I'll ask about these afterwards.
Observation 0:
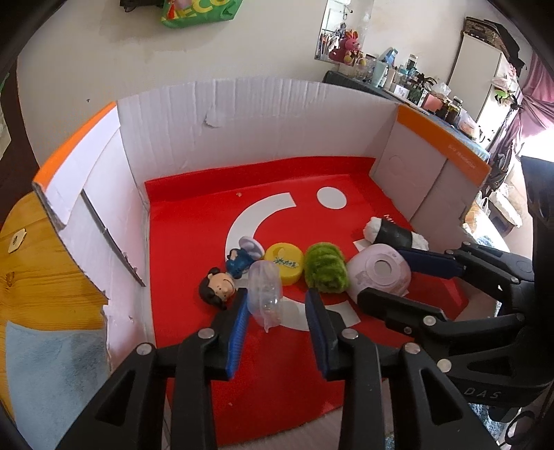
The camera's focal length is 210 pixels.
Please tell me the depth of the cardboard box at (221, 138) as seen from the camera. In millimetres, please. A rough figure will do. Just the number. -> 162
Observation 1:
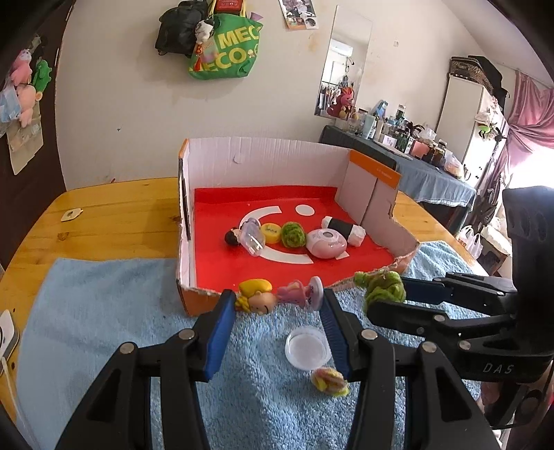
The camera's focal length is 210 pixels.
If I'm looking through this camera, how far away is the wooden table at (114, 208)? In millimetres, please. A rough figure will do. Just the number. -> 298
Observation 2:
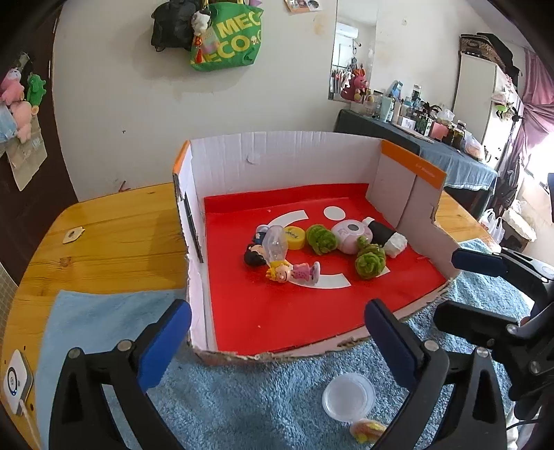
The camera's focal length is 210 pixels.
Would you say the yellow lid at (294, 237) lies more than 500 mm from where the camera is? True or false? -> False
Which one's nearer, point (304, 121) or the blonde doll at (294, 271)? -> blonde doll at (294, 271)
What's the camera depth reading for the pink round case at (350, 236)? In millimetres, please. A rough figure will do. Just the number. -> 229
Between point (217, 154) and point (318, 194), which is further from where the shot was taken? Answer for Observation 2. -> point (318, 194)
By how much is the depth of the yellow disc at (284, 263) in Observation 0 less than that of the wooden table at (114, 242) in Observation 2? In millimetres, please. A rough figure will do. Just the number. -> 97
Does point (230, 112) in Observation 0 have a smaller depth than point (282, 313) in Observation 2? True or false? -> True
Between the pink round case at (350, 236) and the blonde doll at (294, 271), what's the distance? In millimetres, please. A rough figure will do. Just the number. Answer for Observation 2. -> 80
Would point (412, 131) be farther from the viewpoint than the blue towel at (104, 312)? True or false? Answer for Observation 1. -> True
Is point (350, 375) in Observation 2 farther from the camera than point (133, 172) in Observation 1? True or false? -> False
